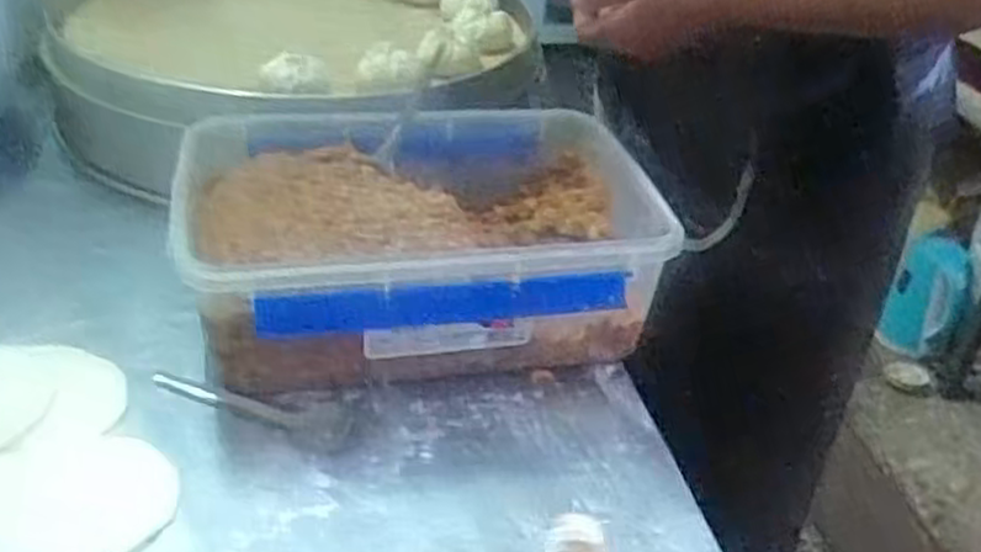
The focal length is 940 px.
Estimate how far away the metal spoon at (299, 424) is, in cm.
66.6
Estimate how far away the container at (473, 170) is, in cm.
76.1
